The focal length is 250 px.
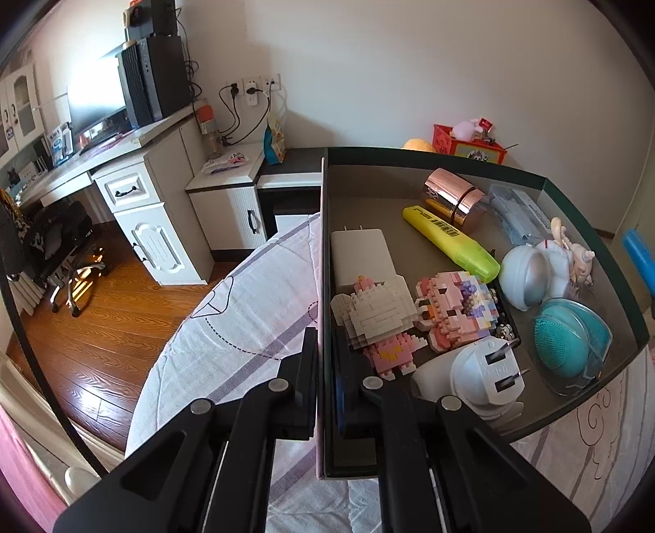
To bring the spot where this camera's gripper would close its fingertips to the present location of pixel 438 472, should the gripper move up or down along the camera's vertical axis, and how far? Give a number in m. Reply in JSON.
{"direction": "down", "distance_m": 0.023}

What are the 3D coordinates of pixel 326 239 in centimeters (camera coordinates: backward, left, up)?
(-13.9, -0.3, 1.7)

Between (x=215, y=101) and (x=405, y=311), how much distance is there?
1.247 metres

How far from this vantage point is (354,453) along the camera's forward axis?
93mm

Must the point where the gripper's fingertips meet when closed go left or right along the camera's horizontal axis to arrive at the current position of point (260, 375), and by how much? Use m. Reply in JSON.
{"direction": "left", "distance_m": 0.035}

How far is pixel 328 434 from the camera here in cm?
7.0

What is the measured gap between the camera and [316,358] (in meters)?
0.091

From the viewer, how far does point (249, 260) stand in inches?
7.84

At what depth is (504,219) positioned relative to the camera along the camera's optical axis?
202 mm

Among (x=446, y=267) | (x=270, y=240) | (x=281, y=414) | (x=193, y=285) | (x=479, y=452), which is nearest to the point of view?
(x=479, y=452)

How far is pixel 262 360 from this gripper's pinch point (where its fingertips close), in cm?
4.1

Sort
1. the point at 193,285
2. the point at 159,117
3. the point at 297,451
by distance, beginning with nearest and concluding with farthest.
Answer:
the point at 297,451
the point at 159,117
the point at 193,285

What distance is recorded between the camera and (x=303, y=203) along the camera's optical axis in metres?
0.987

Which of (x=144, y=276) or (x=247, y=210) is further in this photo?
(x=144, y=276)

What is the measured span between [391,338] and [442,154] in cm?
19.2

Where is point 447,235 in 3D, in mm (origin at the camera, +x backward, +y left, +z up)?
(-175, -96, 26)

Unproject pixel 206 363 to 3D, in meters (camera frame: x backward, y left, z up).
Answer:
(-0.137, 0.071, -0.058)

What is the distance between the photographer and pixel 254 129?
40.67 inches

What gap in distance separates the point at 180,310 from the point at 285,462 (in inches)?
43.46

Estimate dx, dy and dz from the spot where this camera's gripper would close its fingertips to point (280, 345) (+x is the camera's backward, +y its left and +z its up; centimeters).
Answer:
(-1.7, 2.5, -1.1)

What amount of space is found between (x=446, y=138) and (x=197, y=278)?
129.0 cm

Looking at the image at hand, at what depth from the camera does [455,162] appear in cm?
21.2

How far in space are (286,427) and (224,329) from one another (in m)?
0.107

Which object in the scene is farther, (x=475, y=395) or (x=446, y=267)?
(x=446, y=267)

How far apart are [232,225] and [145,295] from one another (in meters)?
0.612

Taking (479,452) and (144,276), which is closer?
(479,452)

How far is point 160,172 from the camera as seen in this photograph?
0.702 meters
